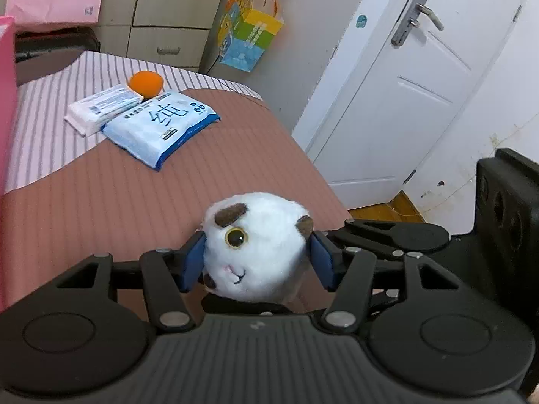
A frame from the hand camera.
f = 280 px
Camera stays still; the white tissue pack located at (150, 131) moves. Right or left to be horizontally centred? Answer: Right
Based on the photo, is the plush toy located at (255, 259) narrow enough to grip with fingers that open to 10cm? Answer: Yes
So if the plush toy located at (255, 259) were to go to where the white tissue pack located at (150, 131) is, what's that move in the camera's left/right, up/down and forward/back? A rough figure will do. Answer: Left: 11cm, up: 8cm, forward: 14cm
